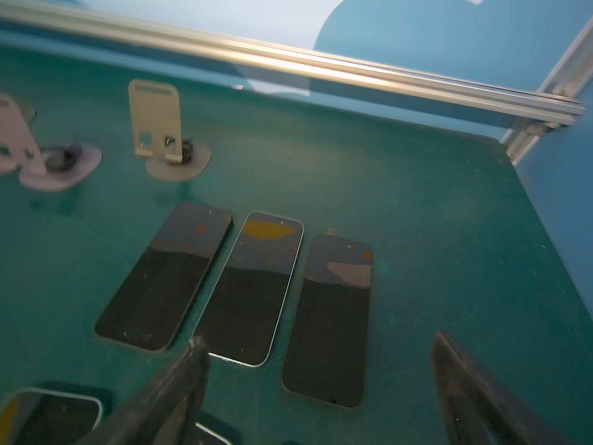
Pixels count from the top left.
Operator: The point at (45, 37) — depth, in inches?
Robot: 20.6 inches
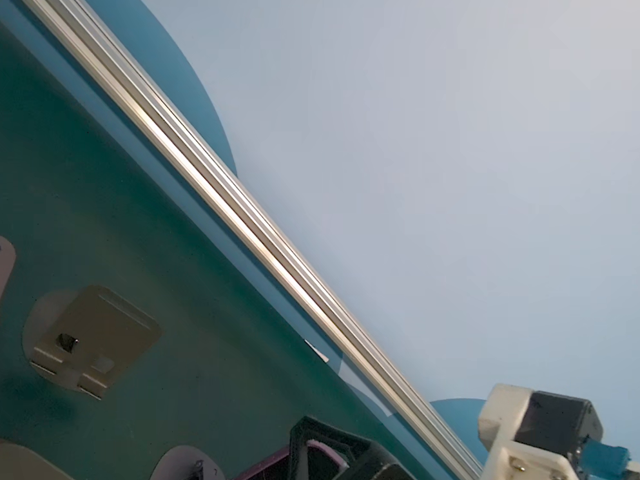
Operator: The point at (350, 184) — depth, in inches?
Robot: 18.9 inches
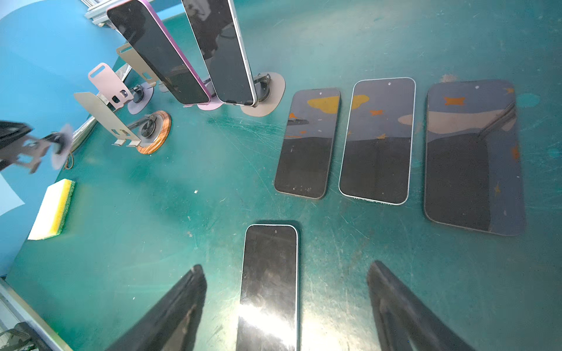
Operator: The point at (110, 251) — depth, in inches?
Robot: 13.8 inches
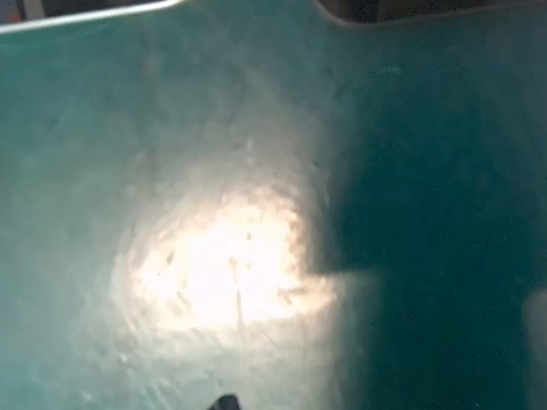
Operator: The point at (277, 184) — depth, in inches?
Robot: 4.5 inches
